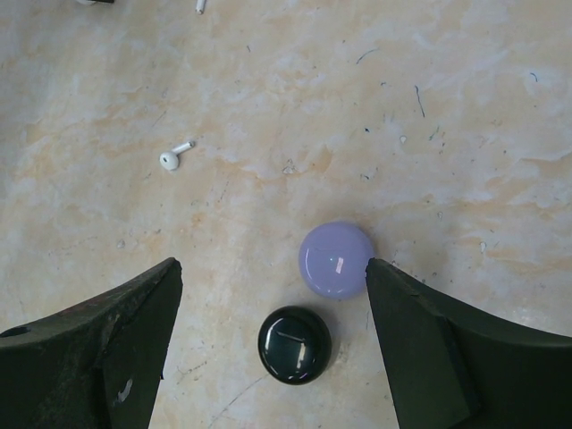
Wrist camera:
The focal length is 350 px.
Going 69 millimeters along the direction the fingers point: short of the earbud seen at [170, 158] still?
yes
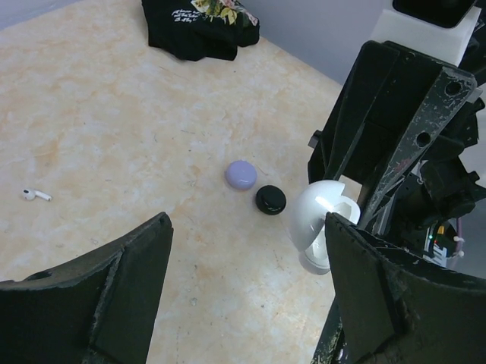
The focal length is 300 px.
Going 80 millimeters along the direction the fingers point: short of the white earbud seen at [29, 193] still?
yes
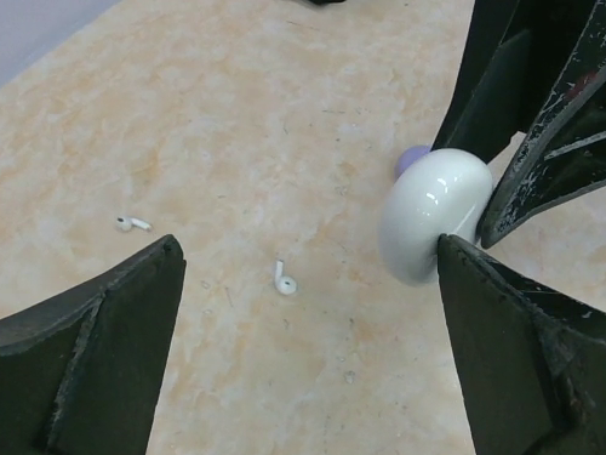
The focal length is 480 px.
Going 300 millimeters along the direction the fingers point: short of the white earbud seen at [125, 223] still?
no
